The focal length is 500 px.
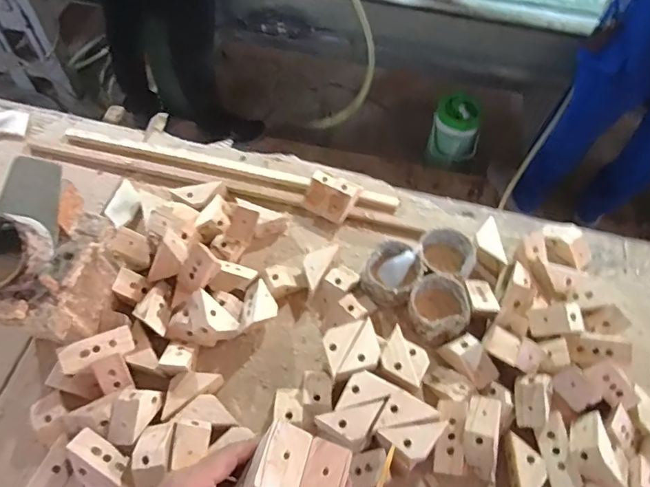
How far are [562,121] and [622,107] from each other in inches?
5.79

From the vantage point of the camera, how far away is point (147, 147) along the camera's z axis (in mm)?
872

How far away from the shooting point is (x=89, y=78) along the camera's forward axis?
1.94m

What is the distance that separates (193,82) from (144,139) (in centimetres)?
93.6

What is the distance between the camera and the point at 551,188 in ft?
5.31

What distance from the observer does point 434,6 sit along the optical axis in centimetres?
142.5

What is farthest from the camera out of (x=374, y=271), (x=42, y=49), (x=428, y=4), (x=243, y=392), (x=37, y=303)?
(x=42, y=49)

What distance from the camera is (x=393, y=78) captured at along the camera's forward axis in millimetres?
2171

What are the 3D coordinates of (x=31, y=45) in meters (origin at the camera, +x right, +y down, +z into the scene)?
(-1.130, -0.764, 1.944)

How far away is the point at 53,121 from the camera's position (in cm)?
91.1

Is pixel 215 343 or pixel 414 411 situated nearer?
pixel 414 411

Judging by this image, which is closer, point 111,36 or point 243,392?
point 243,392

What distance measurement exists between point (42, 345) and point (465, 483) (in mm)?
584

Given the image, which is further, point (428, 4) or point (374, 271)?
point (428, 4)

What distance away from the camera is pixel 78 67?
6.177 feet

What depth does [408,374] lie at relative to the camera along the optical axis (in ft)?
2.00

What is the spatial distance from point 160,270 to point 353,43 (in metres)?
1.23

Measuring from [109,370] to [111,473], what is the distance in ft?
0.39

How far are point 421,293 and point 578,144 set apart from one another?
3.199 ft

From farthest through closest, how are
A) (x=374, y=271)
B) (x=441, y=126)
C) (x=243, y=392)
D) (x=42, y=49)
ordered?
(x=42, y=49)
(x=441, y=126)
(x=374, y=271)
(x=243, y=392)

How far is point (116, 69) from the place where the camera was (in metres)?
1.79

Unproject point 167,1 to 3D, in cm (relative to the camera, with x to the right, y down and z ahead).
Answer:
(-44.8, -68.8, 143.3)

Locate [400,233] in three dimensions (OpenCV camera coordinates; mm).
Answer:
(115, -15, 766)
